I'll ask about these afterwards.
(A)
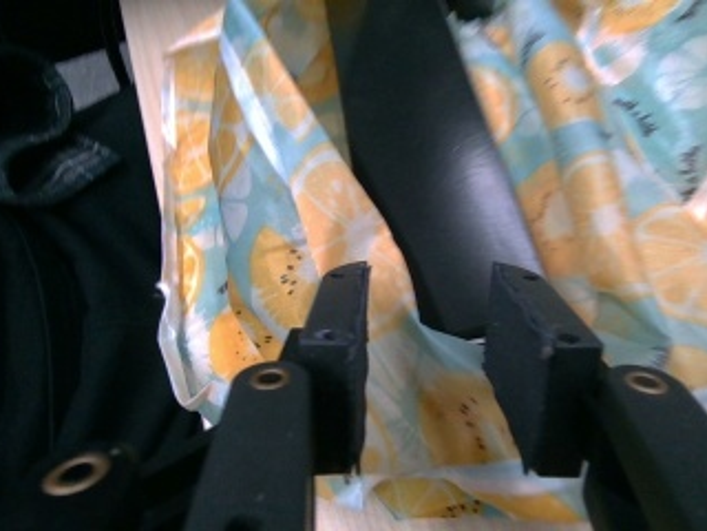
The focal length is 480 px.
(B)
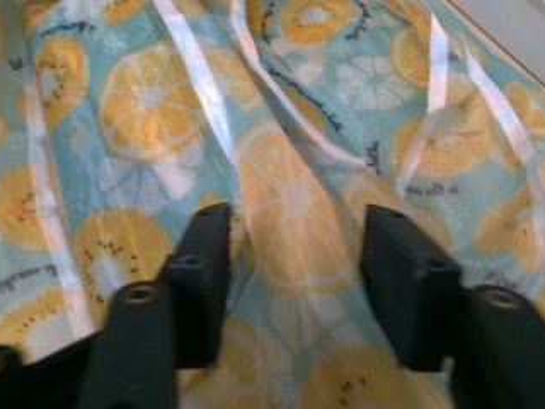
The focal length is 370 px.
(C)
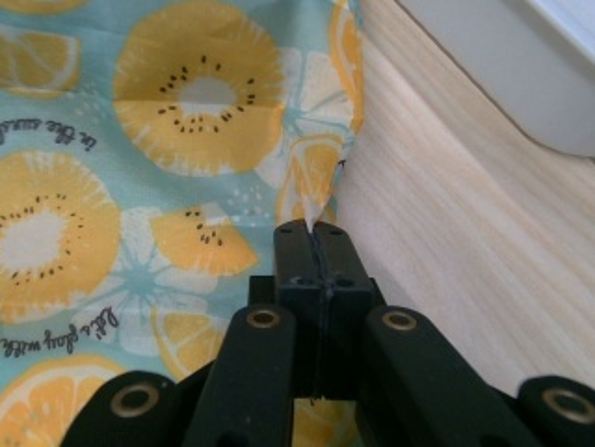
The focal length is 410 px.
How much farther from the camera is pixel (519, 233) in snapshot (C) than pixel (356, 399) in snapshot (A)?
0.052 metres

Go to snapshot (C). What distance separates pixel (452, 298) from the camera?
0.122 metres

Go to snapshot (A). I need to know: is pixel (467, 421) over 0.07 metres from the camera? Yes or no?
yes

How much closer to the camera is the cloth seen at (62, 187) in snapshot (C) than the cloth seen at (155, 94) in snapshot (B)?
0.027 metres

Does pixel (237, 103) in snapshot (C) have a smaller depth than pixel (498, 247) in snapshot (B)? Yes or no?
yes

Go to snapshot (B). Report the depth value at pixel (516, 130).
0.159 metres

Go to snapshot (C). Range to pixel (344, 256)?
0.086 metres

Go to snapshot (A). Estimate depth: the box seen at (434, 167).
0.159 metres

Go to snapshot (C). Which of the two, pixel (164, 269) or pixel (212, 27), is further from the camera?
pixel (212, 27)

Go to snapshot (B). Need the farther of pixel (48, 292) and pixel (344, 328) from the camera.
pixel (48, 292)

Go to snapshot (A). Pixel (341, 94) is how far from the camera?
0.182 metres

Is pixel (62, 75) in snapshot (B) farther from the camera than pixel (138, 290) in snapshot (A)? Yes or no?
no

